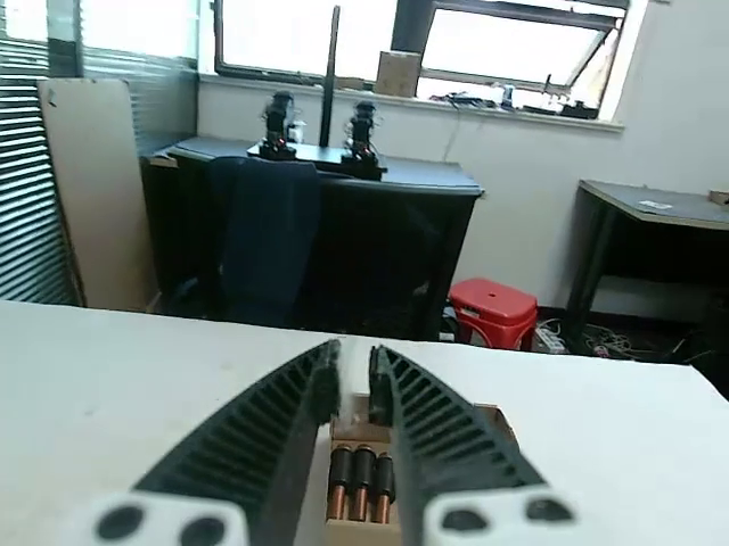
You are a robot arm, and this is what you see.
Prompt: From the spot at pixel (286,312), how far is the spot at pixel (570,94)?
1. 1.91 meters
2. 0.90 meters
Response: 1. 1.91 meters

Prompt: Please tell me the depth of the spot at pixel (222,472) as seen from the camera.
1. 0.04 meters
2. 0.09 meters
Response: 2. 0.09 meters

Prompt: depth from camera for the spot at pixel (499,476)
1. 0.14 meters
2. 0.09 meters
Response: 2. 0.09 meters

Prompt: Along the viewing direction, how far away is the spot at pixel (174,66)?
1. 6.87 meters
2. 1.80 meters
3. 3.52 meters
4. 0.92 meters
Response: 2. 1.80 meters

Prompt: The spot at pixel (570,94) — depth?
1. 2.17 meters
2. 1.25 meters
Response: 1. 2.17 meters

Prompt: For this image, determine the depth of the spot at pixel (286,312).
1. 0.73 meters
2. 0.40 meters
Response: 1. 0.73 meters

